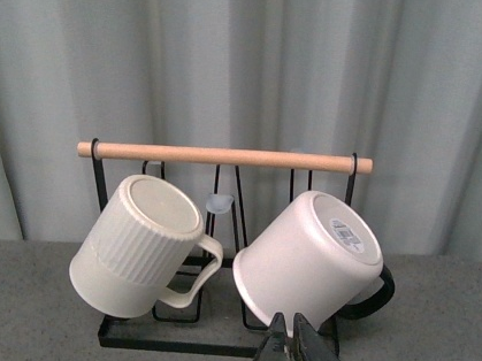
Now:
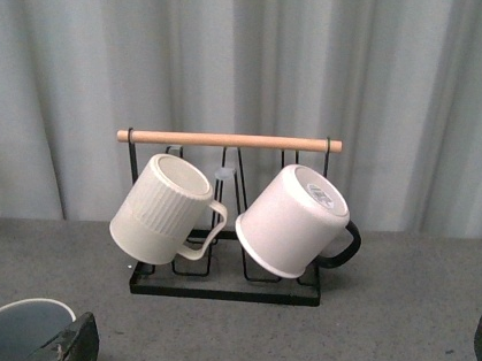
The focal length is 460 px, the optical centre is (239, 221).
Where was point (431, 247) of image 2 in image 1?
[465, 276]
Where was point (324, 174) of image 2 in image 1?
[349, 198]
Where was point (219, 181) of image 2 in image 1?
[210, 214]
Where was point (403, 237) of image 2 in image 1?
[429, 262]
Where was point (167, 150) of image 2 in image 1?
[144, 165]
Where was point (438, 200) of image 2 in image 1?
[471, 217]
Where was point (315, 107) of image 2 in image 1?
[331, 108]
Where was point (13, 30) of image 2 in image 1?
out of view
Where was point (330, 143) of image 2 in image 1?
[357, 161]
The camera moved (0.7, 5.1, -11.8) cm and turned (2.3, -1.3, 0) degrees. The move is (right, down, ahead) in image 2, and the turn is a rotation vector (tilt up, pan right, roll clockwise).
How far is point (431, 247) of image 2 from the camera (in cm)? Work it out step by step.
In image 1: (465, 276)
Lens distortion: small
Without the rotation = (465, 276) rotated by (-2.3, 1.3, 0) degrees = (479, 296)
Disparity in y = 296 − 247 = 49 px
Pixels from centre = 296 − 221 = 75 px
Depth = (focal length × move down − pixels from centre × move ahead) / disparity = (460 × 5.1 − 75 × (-11.8)) / 49 = (2346 − (-885)) / 49 = 3231 / 49 = 65.9 cm
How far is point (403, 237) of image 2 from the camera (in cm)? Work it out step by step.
In image 1: (429, 262)
Lens distortion: small
Without the rotation = (429, 262) rotated by (-2.3, 1.3, 0) degrees = (442, 281)
Disparity in y = 281 − 237 = 44 px
Pixels from centre = 281 − 221 = 60 px
Depth = (focal length × move down − pixels from centre × move ahead) / disparity = (460 × 5.1 − 60 × (-11.8)) / 44 = (2346 − (-708)) / 44 = 3054 / 44 = 69.4 cm
